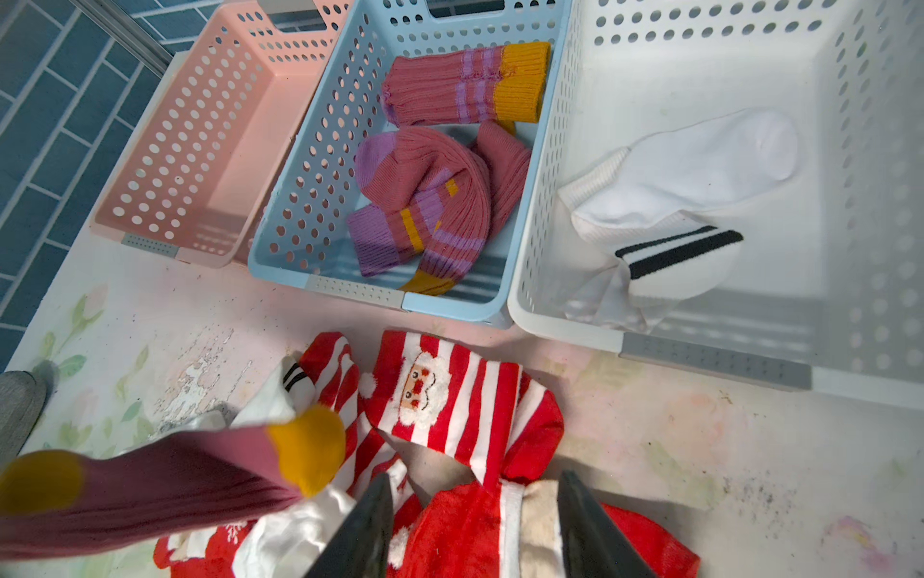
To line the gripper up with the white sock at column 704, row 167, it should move 7.5 inches to the right and 2.4 inches up.
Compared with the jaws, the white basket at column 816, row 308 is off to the right.
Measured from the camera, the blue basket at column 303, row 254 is 11.8 inches away.
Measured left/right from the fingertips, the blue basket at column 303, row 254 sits 6.0 inches to the left.
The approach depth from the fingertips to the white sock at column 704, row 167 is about 8.7 inches.
